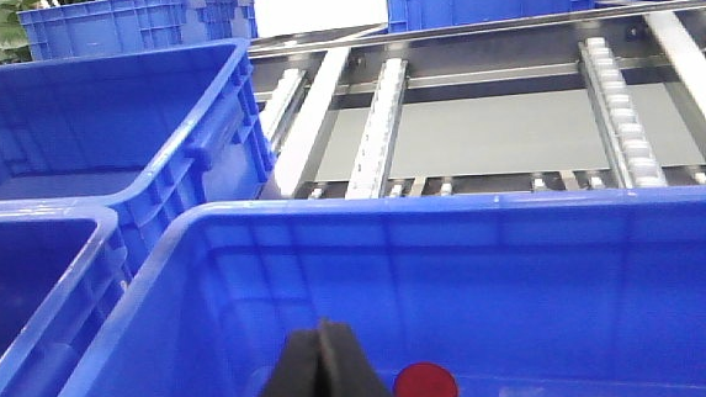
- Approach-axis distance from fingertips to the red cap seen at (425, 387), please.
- About 200mm
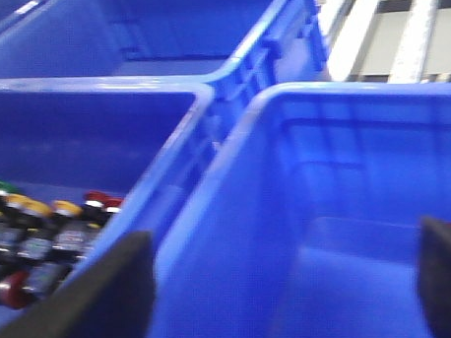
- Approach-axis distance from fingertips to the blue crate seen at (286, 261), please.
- About 264mm
